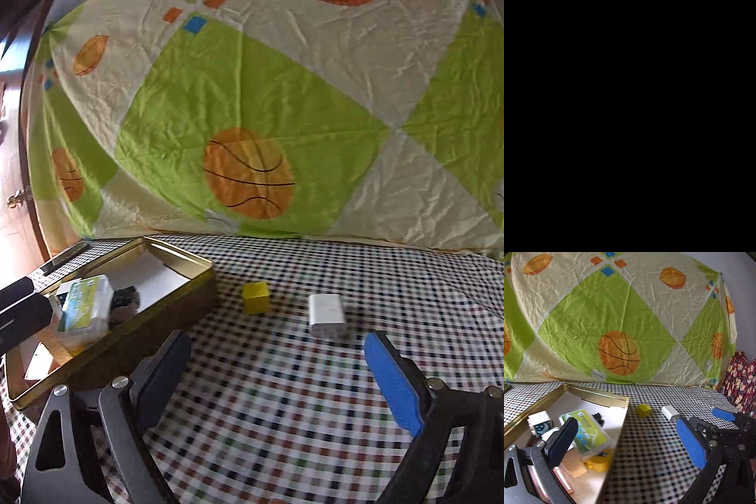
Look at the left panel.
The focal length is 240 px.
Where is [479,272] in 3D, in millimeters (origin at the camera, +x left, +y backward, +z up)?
(-375, -260, -26)

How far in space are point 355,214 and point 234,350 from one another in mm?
281

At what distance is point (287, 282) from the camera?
1.037ft

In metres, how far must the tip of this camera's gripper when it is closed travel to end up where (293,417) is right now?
0.085

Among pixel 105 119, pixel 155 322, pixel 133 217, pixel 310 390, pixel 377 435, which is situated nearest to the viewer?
pixel 377 435

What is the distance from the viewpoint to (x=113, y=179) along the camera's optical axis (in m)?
0.473

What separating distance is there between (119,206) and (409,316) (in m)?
0.597

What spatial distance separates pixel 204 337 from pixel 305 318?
0.366 ft

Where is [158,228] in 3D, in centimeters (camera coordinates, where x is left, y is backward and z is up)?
(21.3, -51.1, 5.6)

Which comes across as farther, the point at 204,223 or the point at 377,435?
the point at 204,223

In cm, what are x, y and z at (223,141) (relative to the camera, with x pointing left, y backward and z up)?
(5.0, -36.1, 18.1)

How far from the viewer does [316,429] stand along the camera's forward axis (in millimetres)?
135

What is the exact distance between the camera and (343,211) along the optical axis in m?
0.361

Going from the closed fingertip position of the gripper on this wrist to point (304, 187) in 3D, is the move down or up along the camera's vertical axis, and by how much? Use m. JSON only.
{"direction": "up", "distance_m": 0.146}

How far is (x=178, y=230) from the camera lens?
1.660 ft

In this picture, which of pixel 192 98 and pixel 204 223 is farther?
pixel 204 223

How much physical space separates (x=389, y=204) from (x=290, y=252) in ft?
0.601

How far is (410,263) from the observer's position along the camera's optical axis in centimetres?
31.5

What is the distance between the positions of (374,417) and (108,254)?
40.5cm

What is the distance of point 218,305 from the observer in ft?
0.935

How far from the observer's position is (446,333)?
187mm

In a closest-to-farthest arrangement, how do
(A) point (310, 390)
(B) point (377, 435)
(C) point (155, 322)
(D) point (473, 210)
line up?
(B) point (377, 435)
(A) point (310, 390)
(C) point (155, 322)
(D) point (473, 210)

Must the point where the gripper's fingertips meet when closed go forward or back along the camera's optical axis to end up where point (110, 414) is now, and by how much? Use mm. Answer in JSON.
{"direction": "back", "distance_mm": 74}

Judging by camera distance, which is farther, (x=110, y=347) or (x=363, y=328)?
(x=363, y=328)

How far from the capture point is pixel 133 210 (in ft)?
1.632

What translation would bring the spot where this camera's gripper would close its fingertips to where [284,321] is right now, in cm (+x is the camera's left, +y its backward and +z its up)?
(-2.1, -12.4, -3.1)

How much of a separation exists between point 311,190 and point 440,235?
0.244m
